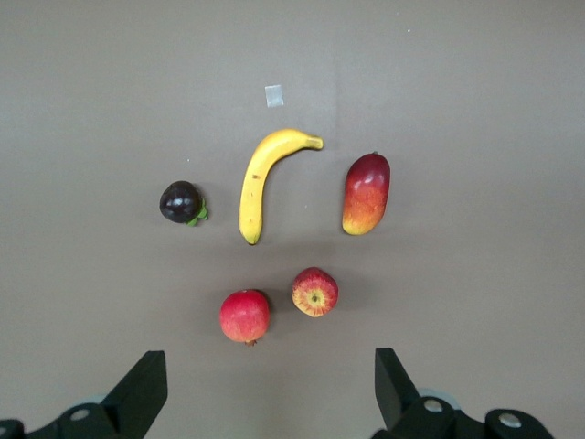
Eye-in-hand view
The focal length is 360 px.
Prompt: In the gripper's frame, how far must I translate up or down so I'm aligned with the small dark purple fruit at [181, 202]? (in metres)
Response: 0.062 m up

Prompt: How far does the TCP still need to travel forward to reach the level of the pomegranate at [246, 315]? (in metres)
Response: Roughly 0.349 m

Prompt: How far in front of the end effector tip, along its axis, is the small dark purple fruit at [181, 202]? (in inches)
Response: Roughly 13.7 in

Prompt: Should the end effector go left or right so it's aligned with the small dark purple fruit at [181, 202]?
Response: Left

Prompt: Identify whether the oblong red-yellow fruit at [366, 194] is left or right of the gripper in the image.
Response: Right

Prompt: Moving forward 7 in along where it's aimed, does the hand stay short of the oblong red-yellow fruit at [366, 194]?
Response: Yes

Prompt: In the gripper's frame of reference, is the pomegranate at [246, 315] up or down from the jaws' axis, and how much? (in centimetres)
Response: 10.5 cm down

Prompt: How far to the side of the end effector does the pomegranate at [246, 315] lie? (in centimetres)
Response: 6.2 cm to the left

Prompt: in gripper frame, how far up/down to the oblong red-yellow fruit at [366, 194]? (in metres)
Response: 0.074 m up

